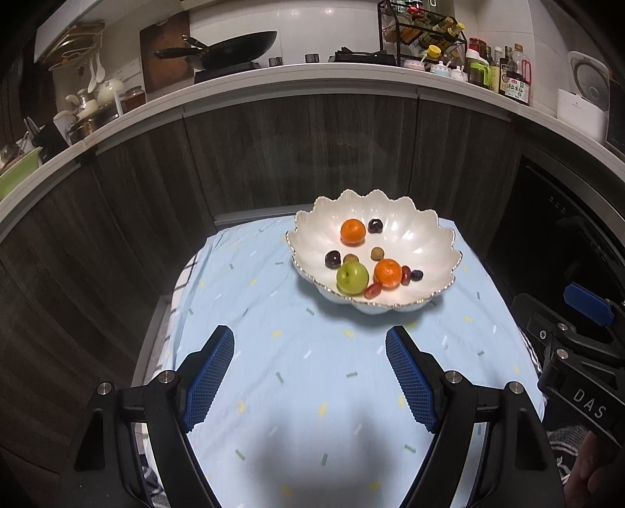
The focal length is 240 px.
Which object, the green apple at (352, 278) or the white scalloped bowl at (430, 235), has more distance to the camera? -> white scalloped bowl
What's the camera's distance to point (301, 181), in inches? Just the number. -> 24.0
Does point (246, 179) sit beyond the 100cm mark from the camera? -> nope
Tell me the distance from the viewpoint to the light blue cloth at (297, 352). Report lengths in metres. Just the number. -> 0.303
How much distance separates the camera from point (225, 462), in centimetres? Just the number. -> 19.0
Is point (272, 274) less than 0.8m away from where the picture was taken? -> yep
